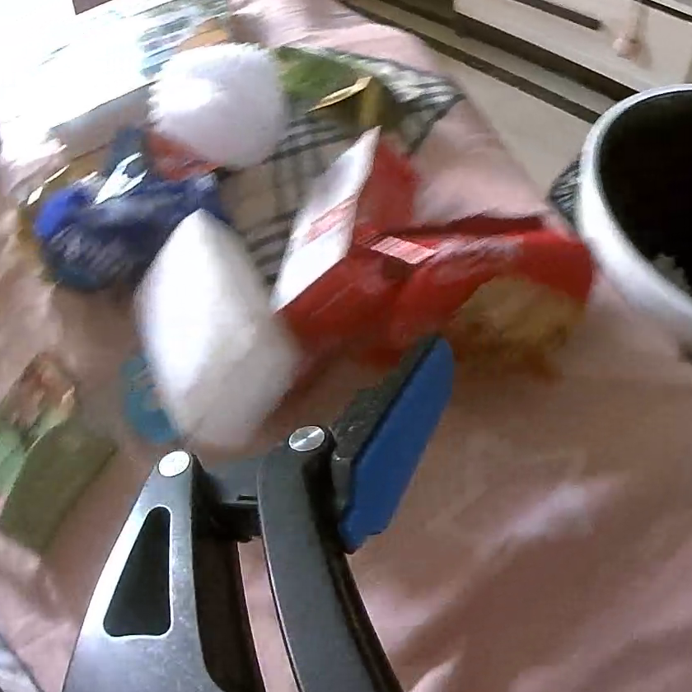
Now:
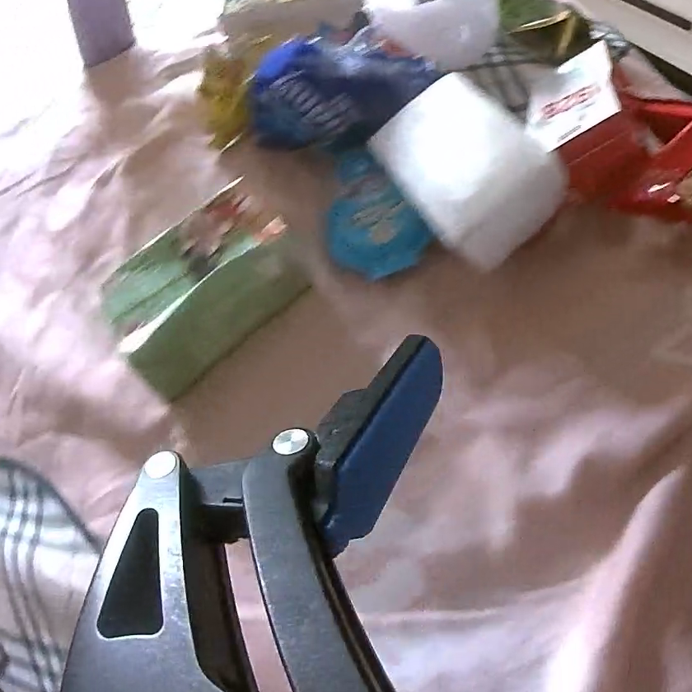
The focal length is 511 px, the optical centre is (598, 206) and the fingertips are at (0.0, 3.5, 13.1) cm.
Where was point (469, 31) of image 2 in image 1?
[251, 127]
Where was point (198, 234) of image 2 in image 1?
[20, 405]
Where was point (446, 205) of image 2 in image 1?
[178, 392]
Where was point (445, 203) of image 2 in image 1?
[177, 390]
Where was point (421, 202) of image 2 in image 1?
[163, 382]
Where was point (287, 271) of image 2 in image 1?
[90, 440]
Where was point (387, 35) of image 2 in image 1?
[175, 140]
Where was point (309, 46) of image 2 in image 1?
[80, 190]
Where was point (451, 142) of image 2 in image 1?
[181, 313]
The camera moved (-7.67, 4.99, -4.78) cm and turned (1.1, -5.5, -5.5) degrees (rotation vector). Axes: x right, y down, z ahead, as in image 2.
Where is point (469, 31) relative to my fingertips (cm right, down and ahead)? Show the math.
Match in image 1: (251, 127)
Lens distortion: too large to triangulate
Depth by eye ≈ 27.5 cm
Right of the camera ≈ -7.4 cm
Down from the camera ≈ -10.0 cm
Offset = (right, down, depth) − fingertips = (-7.4, -10.0, 27.5) − (0.0, 3.5, 13.1) = (-7.4, -13.5, 14.4) cm
Between the fingers? no
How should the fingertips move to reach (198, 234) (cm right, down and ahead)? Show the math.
Match in image 1: (20, 405)
Lens distortion: too large to triangulate
Depth by eye ≈ 15.5 cm
Right of the camera ≈ -15.7 cm
Down from the camera ≈ 1.1 cm
Offset = (right, down, depth) − fingertips = (-15.7, 1.1, 15.5) − (0.0, 3.5, 13.1) = (-15.7, -2.4, 2.4) cm
Between the fingers? no
